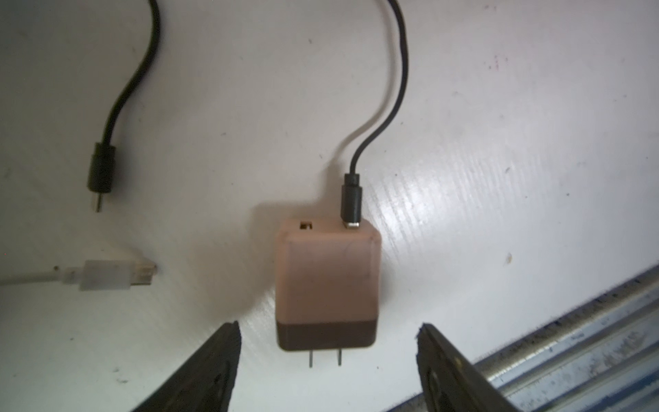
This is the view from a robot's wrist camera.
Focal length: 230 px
If the aluminium rail at (x=587, y=356) and the pink charger at (x=326, y=282) were packed in a box in reverse order from how the photo shows them, which side would the pink charger at (x=326, y=282) be on, left or right? -> Right.
If a cursor that belongs on the aluminium rail at (x=587, y=356) sat on the pink charger at (x=326, y=282) instead, which way would it be off, left or right? -> Left.
A rope from the camera is just long enough to reach the pink charger at (x=326, y=282). Would it reach the aluminium rail at (x=587, y=356) too? -> No.
Using a heat-style depth colormap where near is light and far is dark, would the aluminium rail at (x=587, y=356) or the pink charger at (x=326, y=282) be the darker patch? Answer the pink charger at (x=326, y=282) or the aluminium rail at (x=587, y=356). -> The aluminium rail.
